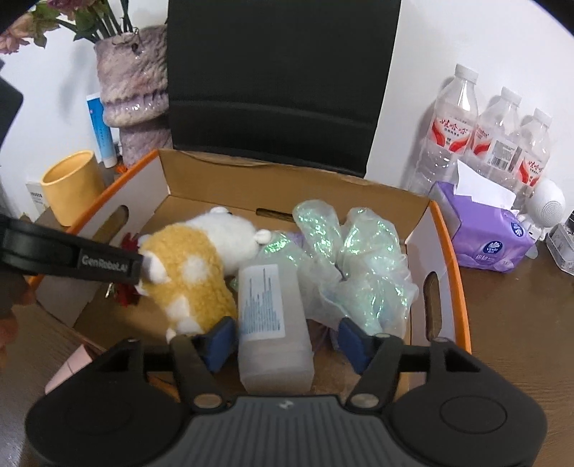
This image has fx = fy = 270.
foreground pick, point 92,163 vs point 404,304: point 404,304
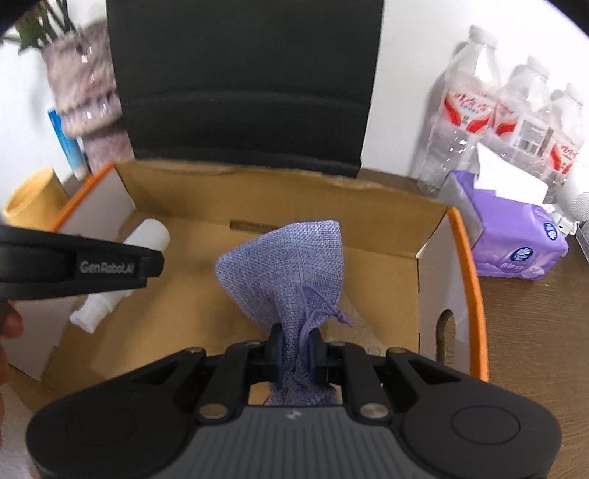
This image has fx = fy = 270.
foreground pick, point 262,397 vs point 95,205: point 262,397
